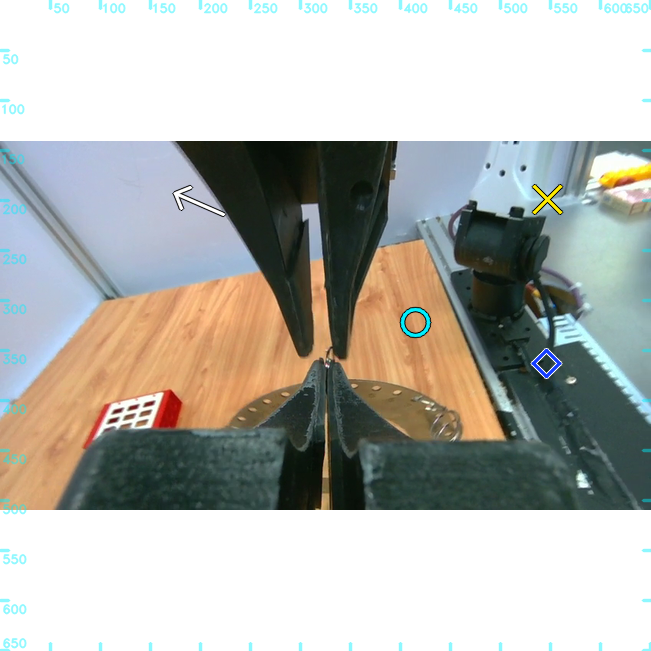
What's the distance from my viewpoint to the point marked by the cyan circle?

46.9 cm

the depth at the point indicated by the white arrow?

65.2 cm

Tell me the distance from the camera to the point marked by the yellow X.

64.1 cm

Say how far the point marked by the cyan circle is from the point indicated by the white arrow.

53.2 cm

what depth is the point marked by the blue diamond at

36.0 cm

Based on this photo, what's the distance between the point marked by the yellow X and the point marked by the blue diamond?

44.6 cm

